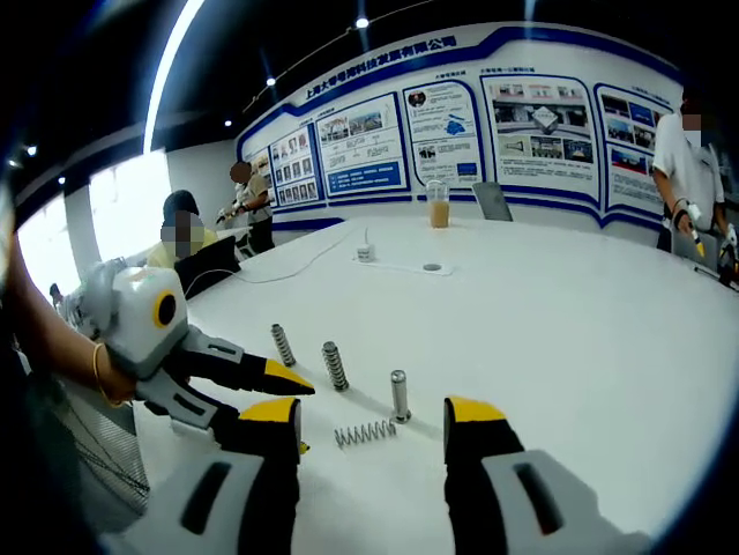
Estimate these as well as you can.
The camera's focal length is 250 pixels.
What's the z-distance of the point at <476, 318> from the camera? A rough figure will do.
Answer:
13 in
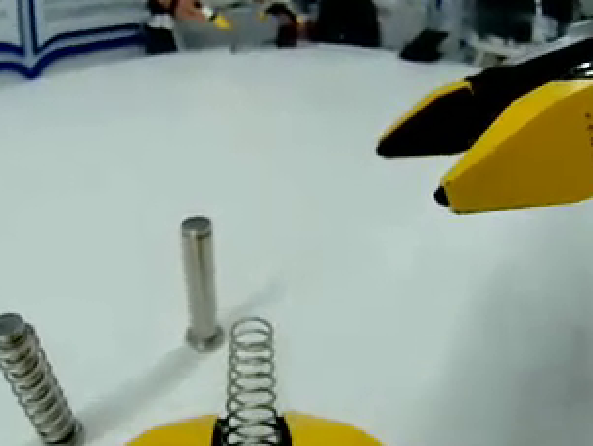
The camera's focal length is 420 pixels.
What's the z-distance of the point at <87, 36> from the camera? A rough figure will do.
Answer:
77 in
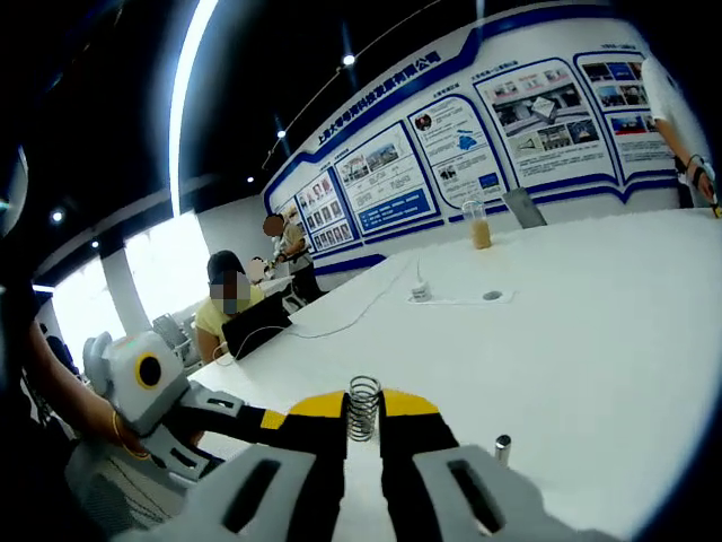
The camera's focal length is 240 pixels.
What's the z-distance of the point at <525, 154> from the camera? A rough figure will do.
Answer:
56 in
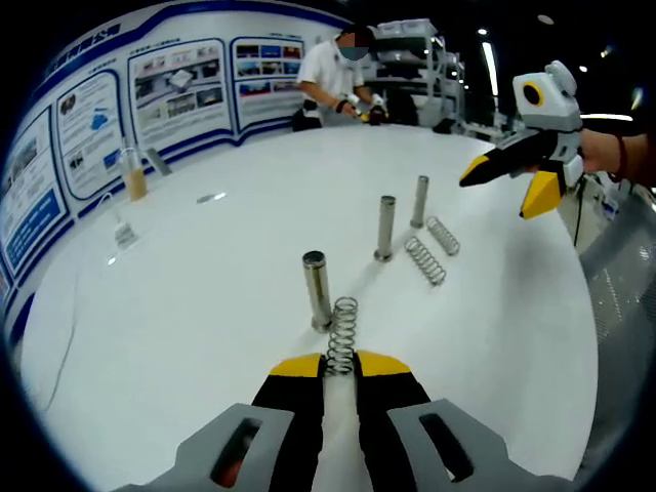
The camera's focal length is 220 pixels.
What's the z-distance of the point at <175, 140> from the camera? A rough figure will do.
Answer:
54 in
